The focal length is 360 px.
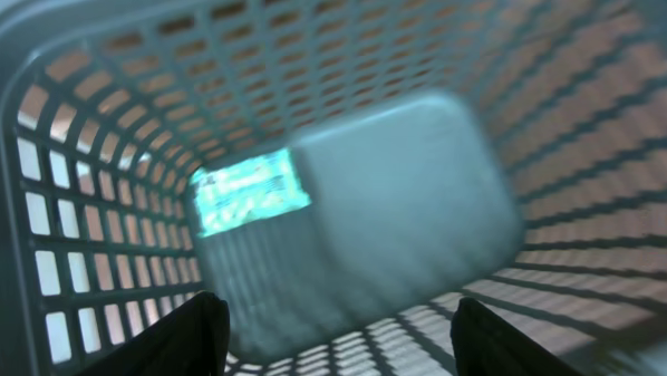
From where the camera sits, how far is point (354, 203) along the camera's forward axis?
42.0cm

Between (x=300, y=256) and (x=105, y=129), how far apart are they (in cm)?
22.4

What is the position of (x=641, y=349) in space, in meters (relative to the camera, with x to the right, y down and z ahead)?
(0.142, 0.074, 0.163)

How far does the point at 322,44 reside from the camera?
302 mm

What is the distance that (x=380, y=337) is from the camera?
1.056 feet

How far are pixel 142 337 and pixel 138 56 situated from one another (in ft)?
0.768

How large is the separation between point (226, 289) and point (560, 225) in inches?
13.77

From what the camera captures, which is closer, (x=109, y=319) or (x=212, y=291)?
(x=109, y=319)

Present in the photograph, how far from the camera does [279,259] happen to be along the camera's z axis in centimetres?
40.5

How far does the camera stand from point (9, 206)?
7.44 inches

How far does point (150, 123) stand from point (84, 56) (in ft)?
0.297

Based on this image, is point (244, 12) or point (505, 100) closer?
point (244, 12)

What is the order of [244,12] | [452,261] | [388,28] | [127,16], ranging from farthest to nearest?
[452,261] > [388,28] > [244,12] > [127,16]

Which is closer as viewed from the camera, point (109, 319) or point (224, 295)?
point (109, 319)

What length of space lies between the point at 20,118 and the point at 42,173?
0.109 ft

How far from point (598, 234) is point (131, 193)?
400 millimetres

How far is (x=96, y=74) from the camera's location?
0.242 m

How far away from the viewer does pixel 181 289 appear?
33.7 centimetres

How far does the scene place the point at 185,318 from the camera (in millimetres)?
77

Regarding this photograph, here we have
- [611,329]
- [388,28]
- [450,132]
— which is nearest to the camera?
[611,329]

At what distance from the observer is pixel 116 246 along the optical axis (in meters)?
0.269

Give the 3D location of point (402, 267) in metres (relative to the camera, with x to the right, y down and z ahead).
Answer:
(0.076, 0.088, 0.402)

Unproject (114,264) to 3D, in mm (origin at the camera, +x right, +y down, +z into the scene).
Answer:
(-156, 55, 259)
